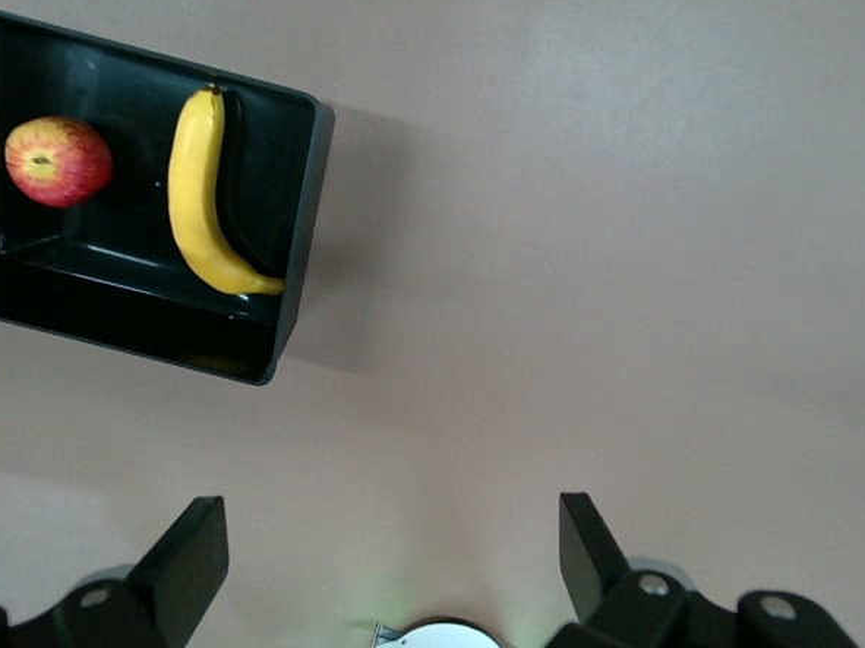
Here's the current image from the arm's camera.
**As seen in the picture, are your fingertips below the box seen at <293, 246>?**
Yes.

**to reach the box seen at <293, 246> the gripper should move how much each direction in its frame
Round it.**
Move 4 inches left, 3 inches up and 11 inches forward.

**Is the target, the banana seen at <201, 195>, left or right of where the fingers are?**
That's left.

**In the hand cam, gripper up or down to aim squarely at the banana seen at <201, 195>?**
Go up.

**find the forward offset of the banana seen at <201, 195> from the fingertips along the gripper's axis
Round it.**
Roughly 14 inches.

